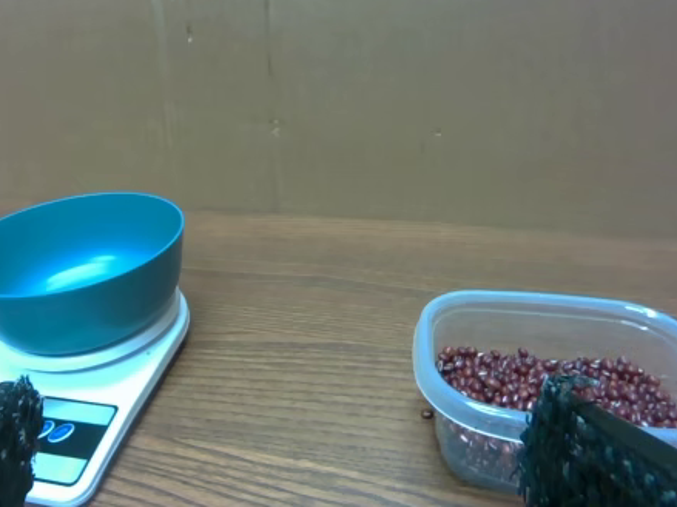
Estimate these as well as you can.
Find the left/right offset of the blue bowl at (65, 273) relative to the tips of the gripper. About 198 mm to the left.
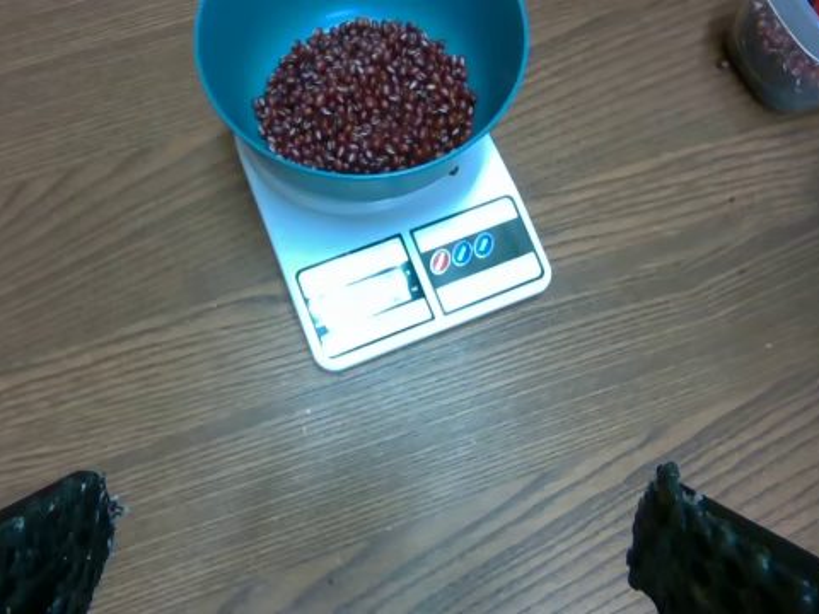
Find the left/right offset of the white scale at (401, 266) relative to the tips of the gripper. About 11 mm to the right.
